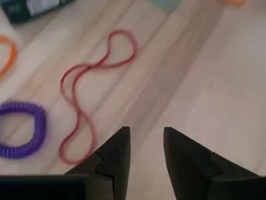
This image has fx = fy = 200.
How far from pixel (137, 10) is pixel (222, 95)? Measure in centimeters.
12.5 cm

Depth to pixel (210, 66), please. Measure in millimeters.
202 mm

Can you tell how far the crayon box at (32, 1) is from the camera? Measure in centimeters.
18.1 cm

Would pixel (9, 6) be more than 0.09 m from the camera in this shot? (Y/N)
Y

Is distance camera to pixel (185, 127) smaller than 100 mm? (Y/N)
N

